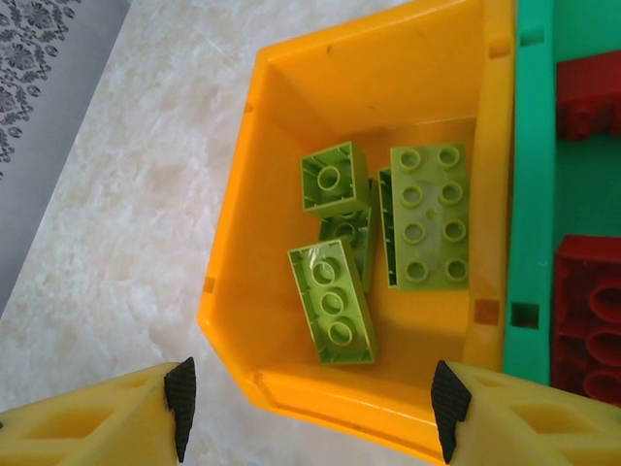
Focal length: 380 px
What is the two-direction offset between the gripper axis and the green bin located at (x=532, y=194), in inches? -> Right by 2.5in and up by 1.4in.
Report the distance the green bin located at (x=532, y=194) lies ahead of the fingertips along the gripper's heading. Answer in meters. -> 0.034m.
